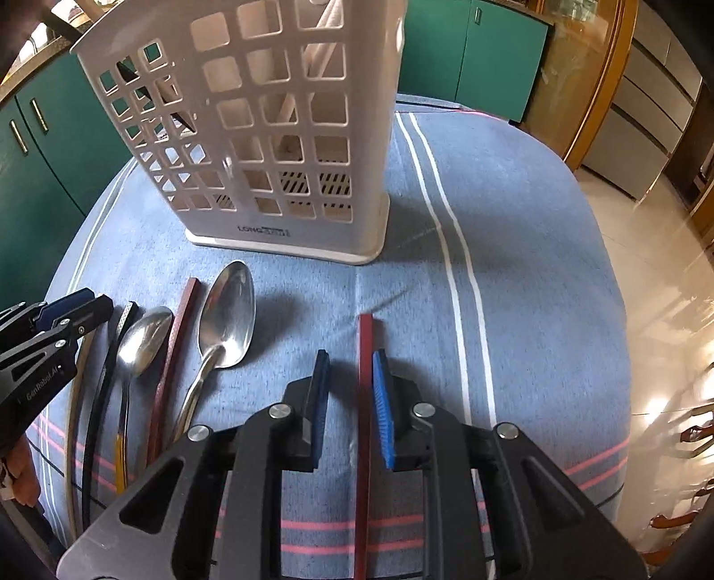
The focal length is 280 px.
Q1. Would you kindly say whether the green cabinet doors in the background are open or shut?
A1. The green cabinet doors are shut.

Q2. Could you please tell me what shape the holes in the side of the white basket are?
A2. Roughly square, with rounded corners

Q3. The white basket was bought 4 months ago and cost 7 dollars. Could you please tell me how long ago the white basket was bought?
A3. 4 months ago

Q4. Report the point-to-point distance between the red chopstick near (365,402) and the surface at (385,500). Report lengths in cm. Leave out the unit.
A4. 5.0

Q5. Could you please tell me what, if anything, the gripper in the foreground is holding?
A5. Nothing; its jaws are open

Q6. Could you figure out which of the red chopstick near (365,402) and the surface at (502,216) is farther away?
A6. surface at (502,216)

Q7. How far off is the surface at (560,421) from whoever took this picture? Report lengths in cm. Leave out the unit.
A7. 10.7

